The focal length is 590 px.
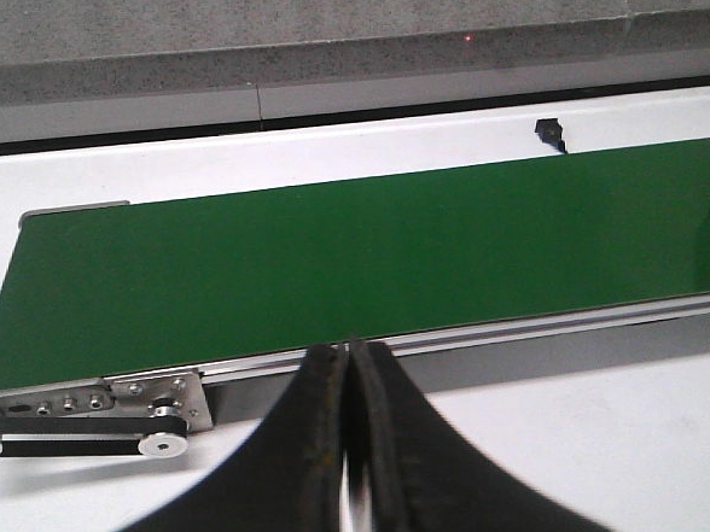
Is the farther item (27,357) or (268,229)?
(268,229)

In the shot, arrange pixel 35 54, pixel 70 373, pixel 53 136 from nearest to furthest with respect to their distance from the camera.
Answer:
pixel 70 373
pixel 35 54
pixel 53 136

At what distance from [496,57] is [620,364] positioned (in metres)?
0.324

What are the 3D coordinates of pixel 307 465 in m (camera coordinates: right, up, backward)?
(-0.006, -0.024, -0.072)

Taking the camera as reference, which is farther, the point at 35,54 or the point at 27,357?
the point at 35,54

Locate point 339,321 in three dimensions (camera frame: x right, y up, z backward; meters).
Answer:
(-0.009, -0.034, -0.363)

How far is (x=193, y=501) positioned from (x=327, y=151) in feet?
1.805

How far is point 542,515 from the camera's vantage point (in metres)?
0.062

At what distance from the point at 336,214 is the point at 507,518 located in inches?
14.67

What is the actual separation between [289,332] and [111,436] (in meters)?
0.114

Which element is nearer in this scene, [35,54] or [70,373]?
[70,373]

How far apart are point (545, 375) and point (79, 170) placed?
18.25 inches

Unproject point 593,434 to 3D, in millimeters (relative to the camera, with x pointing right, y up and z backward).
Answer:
(152, -108, -388)

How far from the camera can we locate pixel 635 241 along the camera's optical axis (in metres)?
0.406

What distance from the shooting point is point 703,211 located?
424 mm

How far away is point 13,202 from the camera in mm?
544

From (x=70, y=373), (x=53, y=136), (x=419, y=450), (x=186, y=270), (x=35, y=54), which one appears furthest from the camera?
(x=53, y=136)

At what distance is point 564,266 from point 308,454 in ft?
1.140

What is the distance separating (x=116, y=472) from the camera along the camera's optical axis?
1.226 feet

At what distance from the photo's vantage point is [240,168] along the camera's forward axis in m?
0.577

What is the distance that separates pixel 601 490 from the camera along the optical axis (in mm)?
364

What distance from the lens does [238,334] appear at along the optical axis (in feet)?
1.173

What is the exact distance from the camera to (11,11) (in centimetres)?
59.5
